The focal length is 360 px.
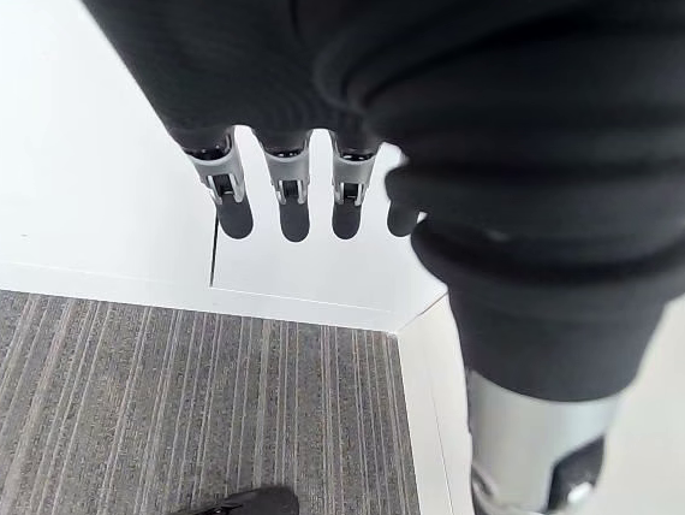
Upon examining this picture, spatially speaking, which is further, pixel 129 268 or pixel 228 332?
pixel 228 332

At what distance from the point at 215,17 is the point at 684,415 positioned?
40.8 centimetres

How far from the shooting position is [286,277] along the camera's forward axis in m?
0.576

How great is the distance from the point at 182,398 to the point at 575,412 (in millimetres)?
629

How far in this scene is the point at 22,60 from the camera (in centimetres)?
25.7

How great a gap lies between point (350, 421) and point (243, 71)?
649 millimetres

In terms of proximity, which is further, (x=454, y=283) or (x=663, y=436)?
(x=663, y=436)

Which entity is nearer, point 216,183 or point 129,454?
point 216,183

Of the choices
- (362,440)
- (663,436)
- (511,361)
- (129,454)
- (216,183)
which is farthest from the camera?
(362,440)

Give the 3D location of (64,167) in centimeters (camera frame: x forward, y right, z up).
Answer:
(34.4, -25.4, 8.2)

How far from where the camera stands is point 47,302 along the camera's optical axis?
597mm

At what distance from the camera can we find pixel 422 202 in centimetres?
6.7

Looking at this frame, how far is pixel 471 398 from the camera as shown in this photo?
0.070 meters

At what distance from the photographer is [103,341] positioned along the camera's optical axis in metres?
0.593

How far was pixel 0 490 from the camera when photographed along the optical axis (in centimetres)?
44.9

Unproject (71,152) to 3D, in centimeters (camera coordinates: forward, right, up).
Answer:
(32.7, -23.5, 9.1)

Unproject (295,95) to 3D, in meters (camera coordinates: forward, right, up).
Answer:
(0.080, -0.010, 0.035)

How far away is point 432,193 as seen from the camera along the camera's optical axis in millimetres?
64

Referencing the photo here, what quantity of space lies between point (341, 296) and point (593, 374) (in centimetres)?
58.7

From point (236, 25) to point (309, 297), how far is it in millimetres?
598

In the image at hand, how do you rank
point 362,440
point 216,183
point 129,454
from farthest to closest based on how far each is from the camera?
1. point 362,440
2. point 129,454
3. point 216,183

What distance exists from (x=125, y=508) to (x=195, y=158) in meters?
0.561

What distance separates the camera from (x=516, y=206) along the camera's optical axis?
53mm
